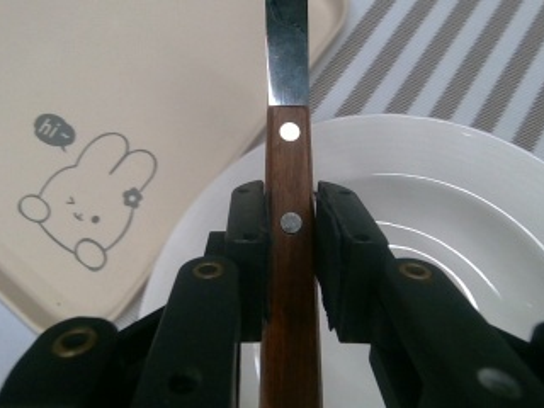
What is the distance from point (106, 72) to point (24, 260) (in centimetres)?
12.6

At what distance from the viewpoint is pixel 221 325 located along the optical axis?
0.058 metres

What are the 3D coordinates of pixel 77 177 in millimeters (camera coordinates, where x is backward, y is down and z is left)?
(-212, -15, 114)

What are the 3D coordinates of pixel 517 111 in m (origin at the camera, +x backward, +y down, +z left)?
(-0.213, -0.053, -0.140)

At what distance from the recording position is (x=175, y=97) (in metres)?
0.226

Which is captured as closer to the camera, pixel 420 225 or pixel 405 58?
pixel 420 225

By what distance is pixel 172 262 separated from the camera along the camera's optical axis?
161 millimetres

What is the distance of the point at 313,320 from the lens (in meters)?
0.089

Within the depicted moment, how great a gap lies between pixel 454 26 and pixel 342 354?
0.209 m

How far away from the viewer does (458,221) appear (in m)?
0.177

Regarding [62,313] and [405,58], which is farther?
[405,58]

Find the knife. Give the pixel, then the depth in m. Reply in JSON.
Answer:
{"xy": [289, 182], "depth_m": 0.096}

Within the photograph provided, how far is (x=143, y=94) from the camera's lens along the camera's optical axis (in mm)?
228

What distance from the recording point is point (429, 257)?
0.604 feet

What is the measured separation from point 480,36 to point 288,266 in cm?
22.1

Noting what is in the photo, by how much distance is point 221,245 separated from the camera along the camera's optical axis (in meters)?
0.089

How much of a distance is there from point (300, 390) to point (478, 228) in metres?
0.130

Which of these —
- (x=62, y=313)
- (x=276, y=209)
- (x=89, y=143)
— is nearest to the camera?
(x=276, y=209)
